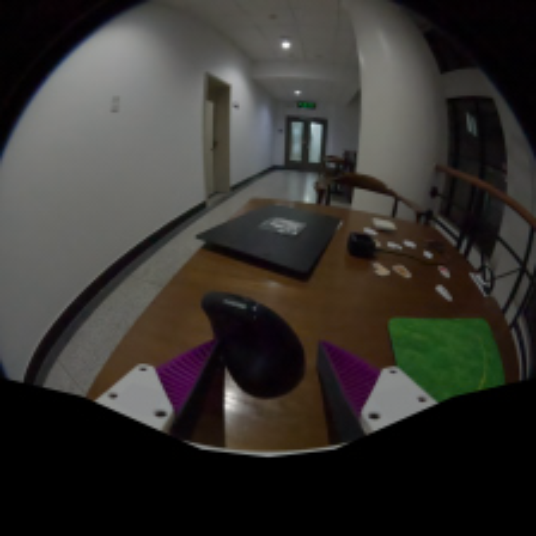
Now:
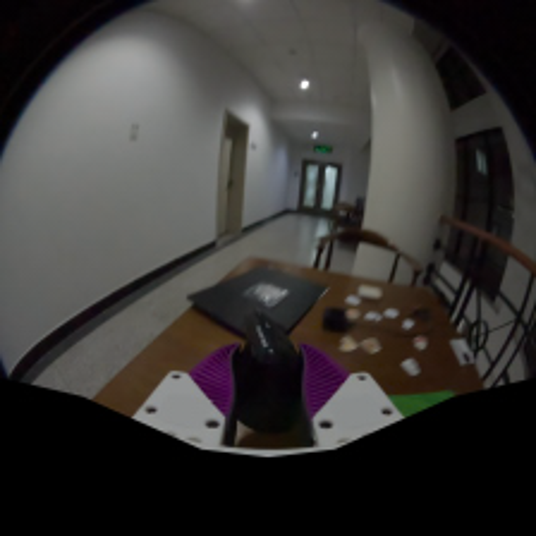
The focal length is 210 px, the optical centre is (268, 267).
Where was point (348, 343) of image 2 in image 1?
[380, 268]
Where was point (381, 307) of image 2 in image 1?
[398, 239]
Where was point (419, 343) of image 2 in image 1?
[444, 272]
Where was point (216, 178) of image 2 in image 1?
[201, 139]
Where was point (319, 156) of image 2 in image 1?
[303, 112]
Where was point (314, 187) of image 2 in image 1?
[300, 143]
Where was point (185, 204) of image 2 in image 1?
[171, 167]
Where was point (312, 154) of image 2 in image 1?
[296, 110]
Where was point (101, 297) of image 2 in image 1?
[97, 276]
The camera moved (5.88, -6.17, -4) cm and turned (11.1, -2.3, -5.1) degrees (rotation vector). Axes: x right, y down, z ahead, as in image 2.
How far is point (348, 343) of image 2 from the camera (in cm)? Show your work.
In image 1: (380, 268)
Lens distortion: too large to triangulate
Estimated depth ≈ 36.7 cm
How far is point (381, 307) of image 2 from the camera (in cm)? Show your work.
In image 1: (398, 239)
Lens distortion: too large to triangulate
Estimated depth ≈ 50.0 cm
